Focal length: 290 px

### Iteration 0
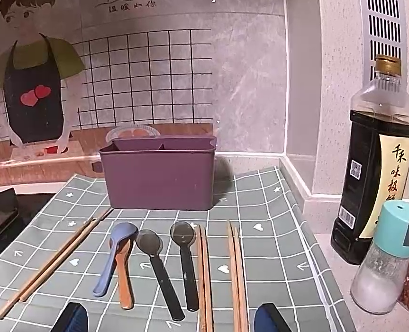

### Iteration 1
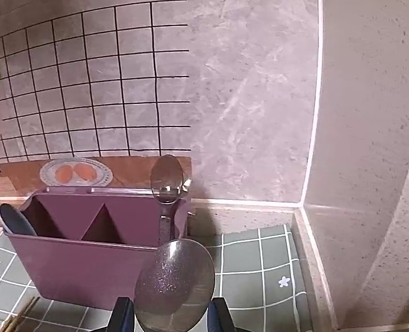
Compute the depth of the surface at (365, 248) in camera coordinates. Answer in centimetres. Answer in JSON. {"value_cm": 18.8}
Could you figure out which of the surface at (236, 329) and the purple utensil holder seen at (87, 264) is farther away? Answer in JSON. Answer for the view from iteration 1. {"value": "purple utensil holder seen at (87, 264)"}
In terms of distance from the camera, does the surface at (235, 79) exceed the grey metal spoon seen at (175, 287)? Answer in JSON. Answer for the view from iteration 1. {"value": true}
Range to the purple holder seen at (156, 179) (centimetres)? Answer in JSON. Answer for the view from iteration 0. {"value_cm": 46.0}
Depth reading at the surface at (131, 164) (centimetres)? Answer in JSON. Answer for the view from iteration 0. {"value_cm": 45.4}
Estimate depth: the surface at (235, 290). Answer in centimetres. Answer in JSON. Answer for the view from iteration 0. {"value_cm": 29.0}
